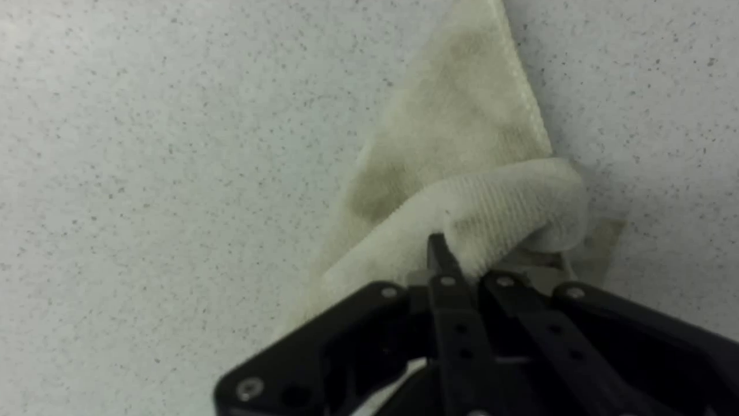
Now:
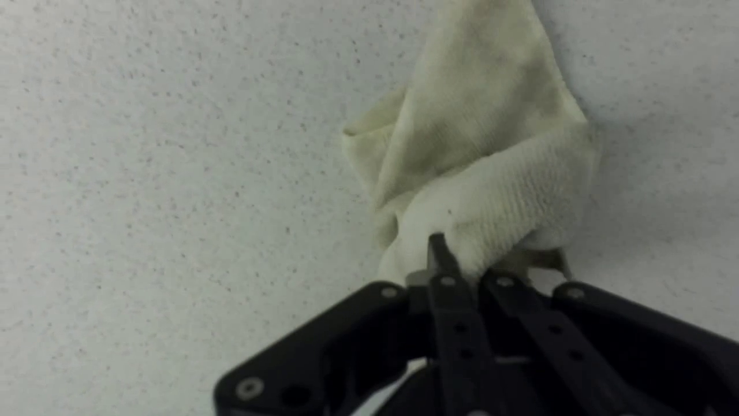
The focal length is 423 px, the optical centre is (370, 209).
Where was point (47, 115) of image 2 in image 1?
[245, 279]
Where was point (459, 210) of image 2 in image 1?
moved
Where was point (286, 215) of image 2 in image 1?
hidden
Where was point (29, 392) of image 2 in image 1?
out of view
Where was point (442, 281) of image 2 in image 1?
on the gripper
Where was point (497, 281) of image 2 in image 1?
on the gripper
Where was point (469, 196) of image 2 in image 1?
moved
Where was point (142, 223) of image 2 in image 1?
hidden
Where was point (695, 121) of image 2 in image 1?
out of view
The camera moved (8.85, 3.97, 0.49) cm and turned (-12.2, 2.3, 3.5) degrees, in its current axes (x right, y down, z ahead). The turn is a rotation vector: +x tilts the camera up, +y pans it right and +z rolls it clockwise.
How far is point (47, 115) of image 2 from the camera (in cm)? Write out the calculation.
Match in image 1: (245, 279)
Lens distortion: small
Corrected for the turn = (245, 279) rotated by (12.2, -2.3, -3.5) degrees = (230, 197)
Shift in x = 230 - 47 = 183 px
Pixels from centre = 230 - 370 = -140 px
Depth = (focal length · move right - pixels from centre · move ahead) / shift = (423 · 8.85 - (-140) · 0.49) / 183 = (3743.55 - (-68.6)) / 183 = 3812.15 / 183 = 20.8 cm
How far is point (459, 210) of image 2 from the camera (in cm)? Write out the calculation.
Match in image 1: it moved, so can't triangulate
Depth ≈ 14.7 cm
